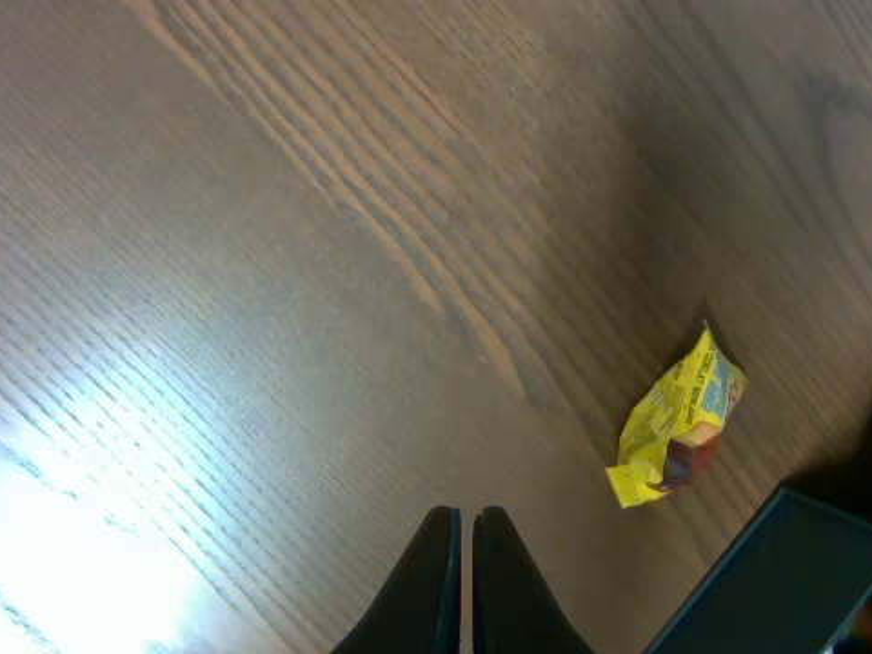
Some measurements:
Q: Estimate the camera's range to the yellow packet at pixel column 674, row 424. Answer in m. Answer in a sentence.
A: The depth of the yellow packet at pixel column 674, row 424 is 0.302 m.
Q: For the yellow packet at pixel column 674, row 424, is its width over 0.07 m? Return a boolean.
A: false
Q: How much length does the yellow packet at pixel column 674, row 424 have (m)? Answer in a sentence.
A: The actual length of the yellow packet at pixel column 674, row 424 is close to 0.092 m.
